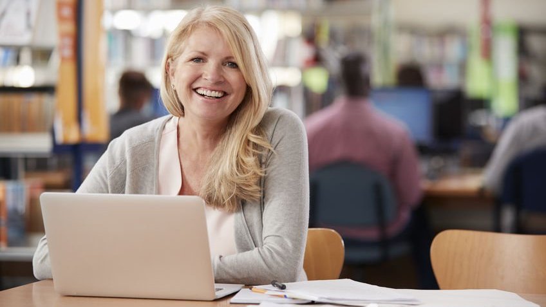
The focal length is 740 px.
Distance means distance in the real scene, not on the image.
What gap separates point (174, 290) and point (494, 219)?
3.02 meters

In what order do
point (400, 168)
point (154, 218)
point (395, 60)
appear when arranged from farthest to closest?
point (395, 60)
point (400, 168)
point (154, 218)

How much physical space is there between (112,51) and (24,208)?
189 cm

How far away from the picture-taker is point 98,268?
131 centimetres

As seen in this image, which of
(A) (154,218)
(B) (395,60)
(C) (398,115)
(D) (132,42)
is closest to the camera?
(A) (154,218)

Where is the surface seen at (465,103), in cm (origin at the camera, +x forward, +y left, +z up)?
(486, -126, 33)

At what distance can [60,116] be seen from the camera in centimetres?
347

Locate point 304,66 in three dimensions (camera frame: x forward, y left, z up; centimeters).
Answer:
(477, -20, 56)

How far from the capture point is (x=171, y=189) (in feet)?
5.77

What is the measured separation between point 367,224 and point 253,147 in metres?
1.72

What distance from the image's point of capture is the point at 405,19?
384 inches

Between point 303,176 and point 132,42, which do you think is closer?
point 303,176

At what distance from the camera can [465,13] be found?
9672 mm

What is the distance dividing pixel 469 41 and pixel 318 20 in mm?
5318

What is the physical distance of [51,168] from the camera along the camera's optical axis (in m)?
4.80

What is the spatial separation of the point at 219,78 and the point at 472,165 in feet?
10.6

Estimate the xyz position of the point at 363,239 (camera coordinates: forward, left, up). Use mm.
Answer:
(3354, -409, -387)

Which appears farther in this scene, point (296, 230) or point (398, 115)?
point (398, 115)

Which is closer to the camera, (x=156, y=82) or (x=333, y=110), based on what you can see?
(x=333, y=110)

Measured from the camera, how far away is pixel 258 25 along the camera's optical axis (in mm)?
4906

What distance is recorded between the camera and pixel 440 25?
9.74 m

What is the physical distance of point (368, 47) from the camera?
15.9 ft

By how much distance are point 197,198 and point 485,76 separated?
8949 mm
